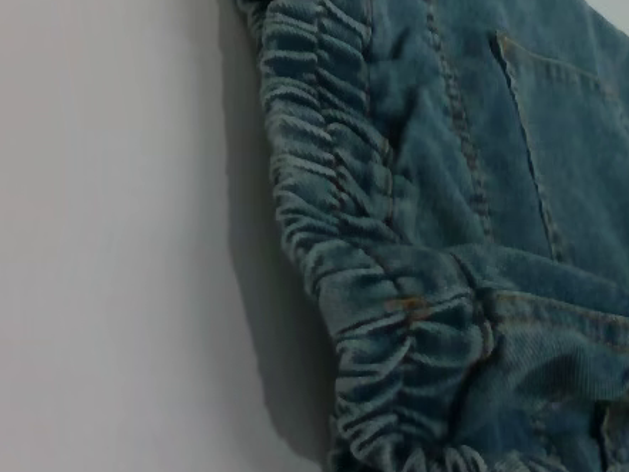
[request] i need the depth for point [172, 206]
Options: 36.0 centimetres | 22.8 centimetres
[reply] 22.8 centimetres
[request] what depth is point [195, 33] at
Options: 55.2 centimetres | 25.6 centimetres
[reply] 25.6 centimetres
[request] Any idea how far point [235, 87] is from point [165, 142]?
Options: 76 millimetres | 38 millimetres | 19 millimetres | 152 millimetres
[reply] 38 millimetres
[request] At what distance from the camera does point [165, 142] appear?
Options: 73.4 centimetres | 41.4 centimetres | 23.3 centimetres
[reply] 23.3 centimetres
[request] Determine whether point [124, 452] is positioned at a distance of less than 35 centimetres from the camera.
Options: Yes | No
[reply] Yes
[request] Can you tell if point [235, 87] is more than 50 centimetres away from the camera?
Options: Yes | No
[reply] No
